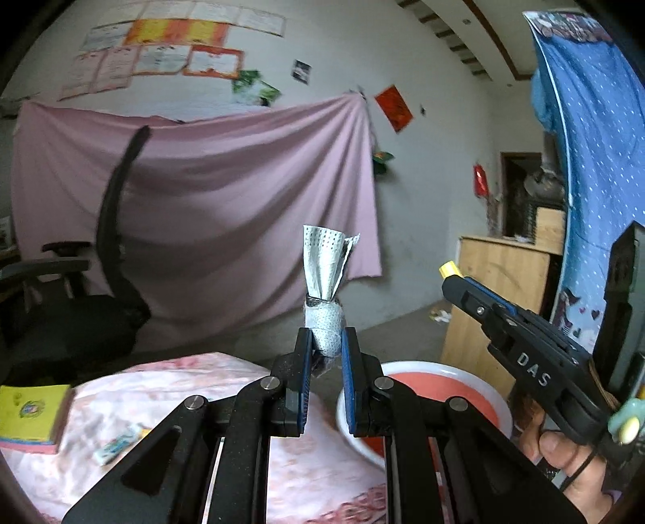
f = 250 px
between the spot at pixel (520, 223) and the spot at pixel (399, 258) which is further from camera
the spot at pixel (520, 223)
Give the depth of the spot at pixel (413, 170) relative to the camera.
1.69m
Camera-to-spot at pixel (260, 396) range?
0.07m
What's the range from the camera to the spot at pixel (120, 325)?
0.47m
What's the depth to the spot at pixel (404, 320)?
1.80m
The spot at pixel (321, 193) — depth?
1.20m
